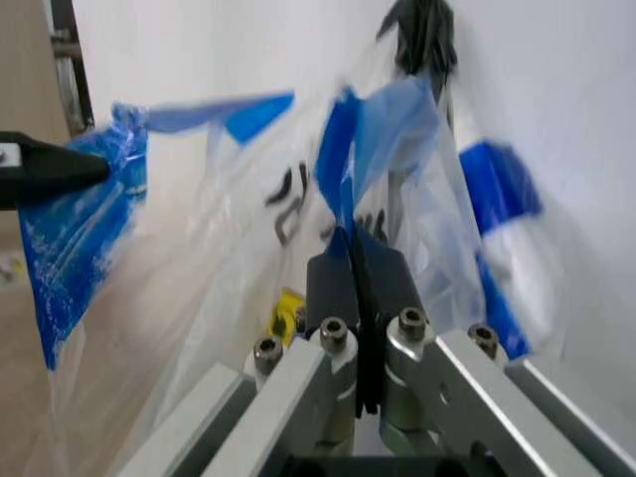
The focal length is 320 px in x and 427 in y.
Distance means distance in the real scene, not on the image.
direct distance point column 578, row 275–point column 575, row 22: 150 millimetres
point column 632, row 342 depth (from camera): 258 millimetres
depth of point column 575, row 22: 238 millimetres
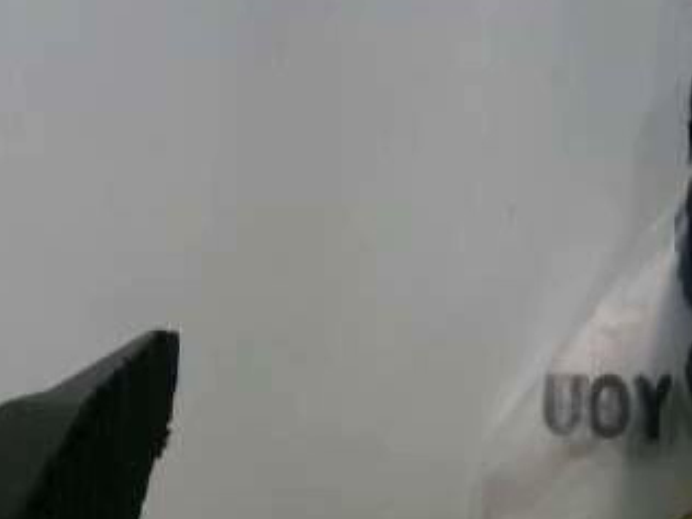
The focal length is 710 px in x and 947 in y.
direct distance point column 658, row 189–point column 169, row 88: 334 millimetres
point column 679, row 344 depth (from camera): 449 millimetres
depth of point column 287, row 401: 490 millimetres
